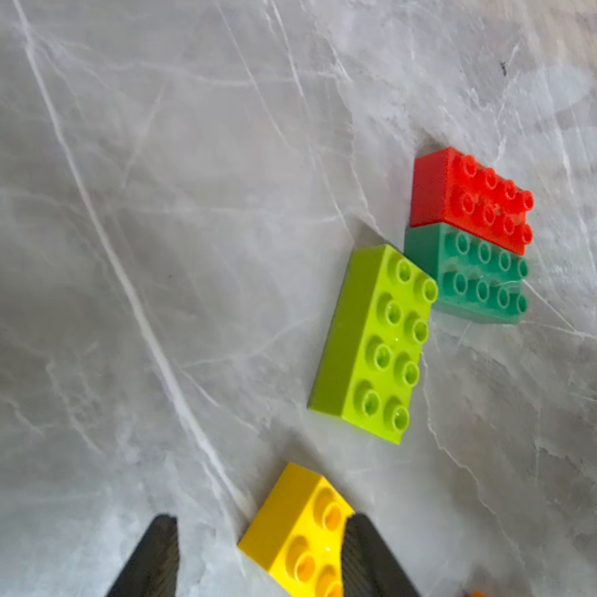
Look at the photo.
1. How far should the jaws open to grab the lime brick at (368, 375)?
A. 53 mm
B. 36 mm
B
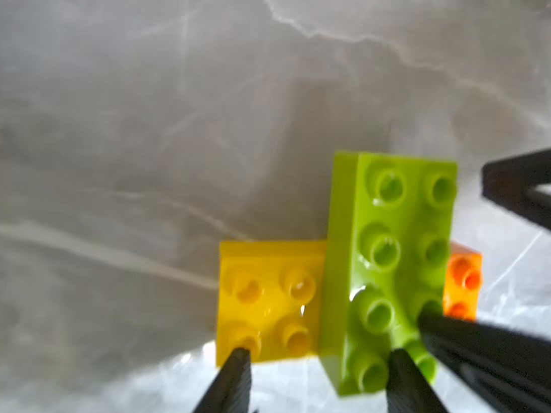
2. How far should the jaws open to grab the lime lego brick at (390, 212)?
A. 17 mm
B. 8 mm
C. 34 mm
C
